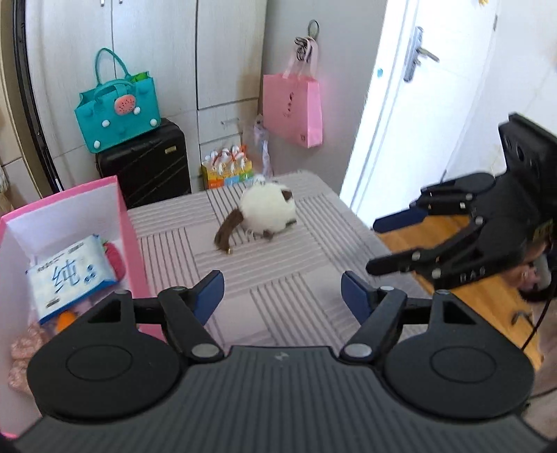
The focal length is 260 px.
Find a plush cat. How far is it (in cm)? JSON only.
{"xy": [265, 211], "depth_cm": 34.9}
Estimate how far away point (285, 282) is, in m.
0.33
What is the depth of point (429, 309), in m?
0.08
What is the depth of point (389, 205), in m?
1.29
